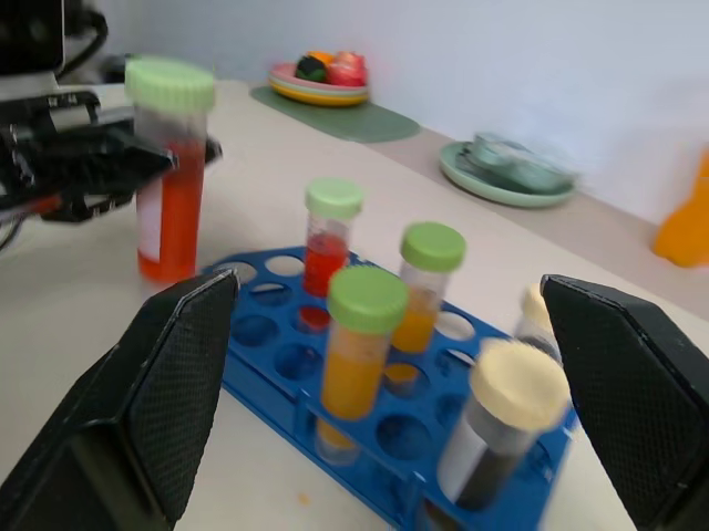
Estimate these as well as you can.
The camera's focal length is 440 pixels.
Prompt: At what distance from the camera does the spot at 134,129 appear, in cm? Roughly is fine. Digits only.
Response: 20

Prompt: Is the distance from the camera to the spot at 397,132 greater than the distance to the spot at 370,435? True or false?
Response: true

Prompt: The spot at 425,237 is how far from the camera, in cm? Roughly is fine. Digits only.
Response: 24

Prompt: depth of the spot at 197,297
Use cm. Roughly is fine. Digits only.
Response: 8

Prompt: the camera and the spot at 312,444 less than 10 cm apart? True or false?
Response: false

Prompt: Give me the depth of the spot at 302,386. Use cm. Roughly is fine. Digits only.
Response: 24

